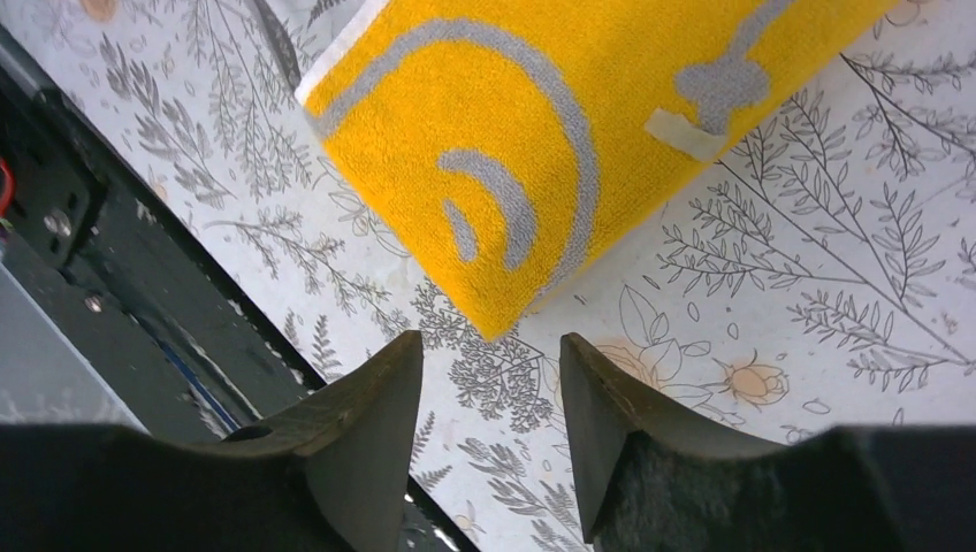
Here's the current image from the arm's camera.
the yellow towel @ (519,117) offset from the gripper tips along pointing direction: 0.074m
